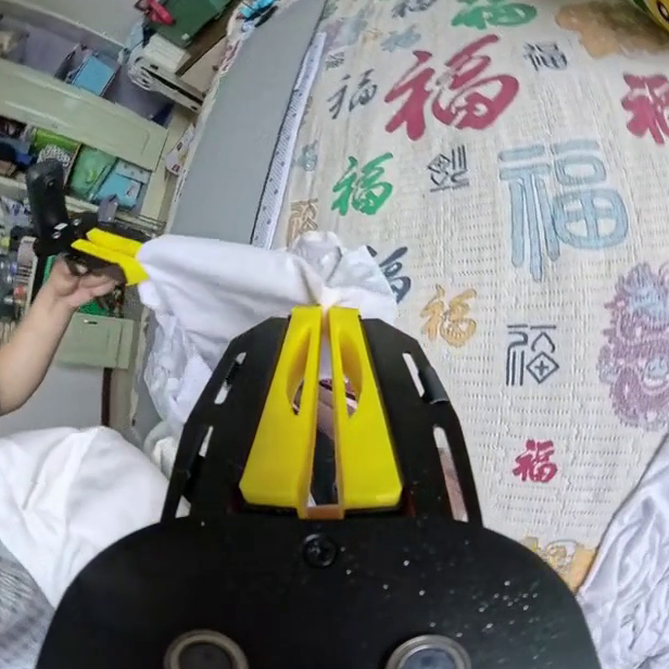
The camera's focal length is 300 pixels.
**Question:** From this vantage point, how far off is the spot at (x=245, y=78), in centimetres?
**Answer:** 67.4 cm

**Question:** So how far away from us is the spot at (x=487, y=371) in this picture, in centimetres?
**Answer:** 28.7 cm

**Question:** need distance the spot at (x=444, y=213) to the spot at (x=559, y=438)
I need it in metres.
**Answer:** 0.268 m

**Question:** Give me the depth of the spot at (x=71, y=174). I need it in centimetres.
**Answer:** 143.7 cm

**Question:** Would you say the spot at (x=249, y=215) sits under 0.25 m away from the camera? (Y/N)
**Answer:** N

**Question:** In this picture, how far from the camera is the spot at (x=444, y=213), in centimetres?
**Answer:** 32.4 cm

